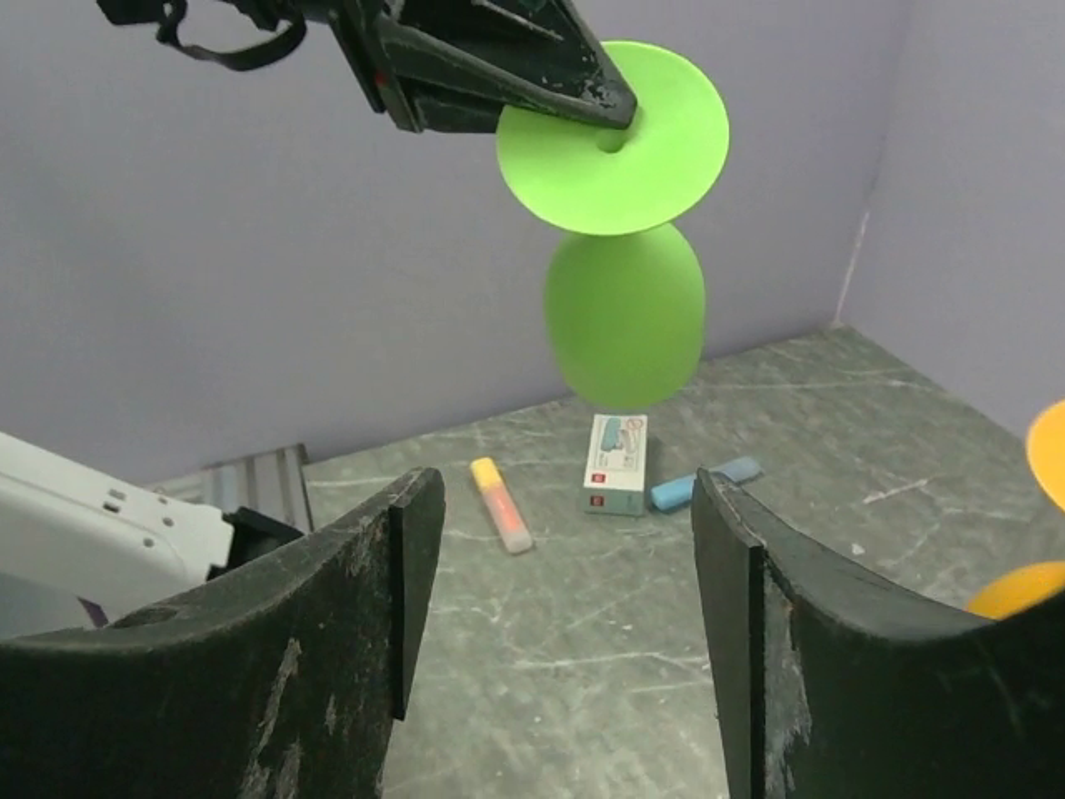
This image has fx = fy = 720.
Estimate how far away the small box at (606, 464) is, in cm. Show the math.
Real size ≈ 5.5 cm
Edge pixels: (586, 464), (645, 465)
Apparent size = √((645 − 586)² + (465 − 464)²) = 59 px
Distance from the camera = focal length × real size ÷ apparent size = 720 × 5.5 ÷ 59 = 67.1 cm
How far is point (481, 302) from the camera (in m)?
0.747
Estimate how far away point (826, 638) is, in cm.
6.3
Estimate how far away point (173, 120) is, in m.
0.552
